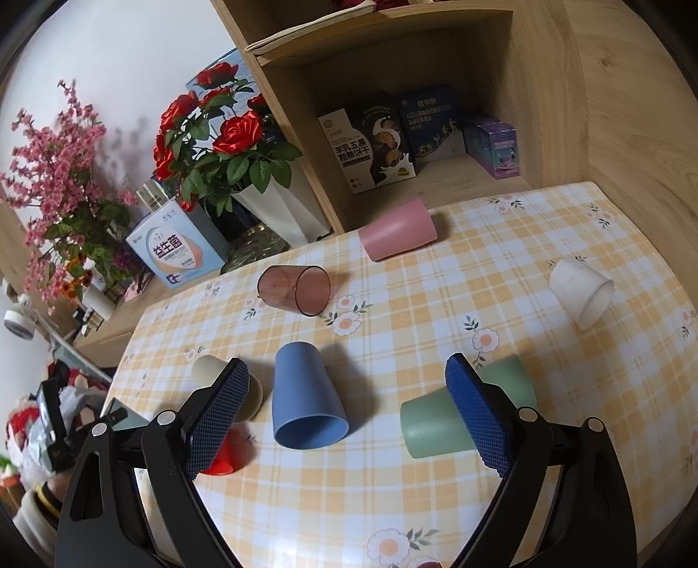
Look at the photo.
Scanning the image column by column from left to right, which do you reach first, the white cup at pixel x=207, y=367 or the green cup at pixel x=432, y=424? The white cup.
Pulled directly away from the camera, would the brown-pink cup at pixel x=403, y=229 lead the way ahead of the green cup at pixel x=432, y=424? Yes.
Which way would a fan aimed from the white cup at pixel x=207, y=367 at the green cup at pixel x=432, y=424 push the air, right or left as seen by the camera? Right.
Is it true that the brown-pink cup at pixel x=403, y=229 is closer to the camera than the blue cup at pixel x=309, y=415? No.
